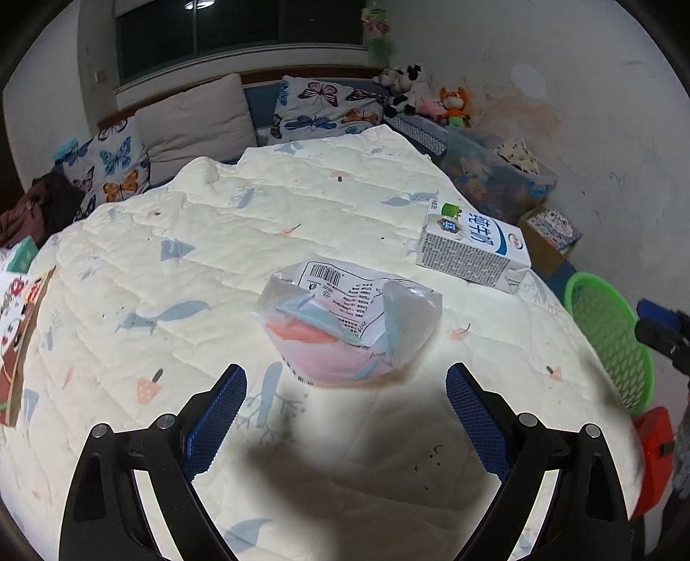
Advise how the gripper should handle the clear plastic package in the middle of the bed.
Grip gently, without crushing it.
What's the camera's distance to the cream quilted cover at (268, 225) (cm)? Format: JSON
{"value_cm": 27.5}
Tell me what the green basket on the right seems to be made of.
It seems to be made of plastic.
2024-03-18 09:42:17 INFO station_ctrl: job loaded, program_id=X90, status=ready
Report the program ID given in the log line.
The program ID is X90.
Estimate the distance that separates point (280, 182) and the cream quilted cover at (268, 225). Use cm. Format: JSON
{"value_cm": 9.8}
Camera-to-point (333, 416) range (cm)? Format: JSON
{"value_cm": 15.7}
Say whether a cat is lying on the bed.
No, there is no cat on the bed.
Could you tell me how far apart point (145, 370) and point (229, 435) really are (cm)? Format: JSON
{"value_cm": 9.1}
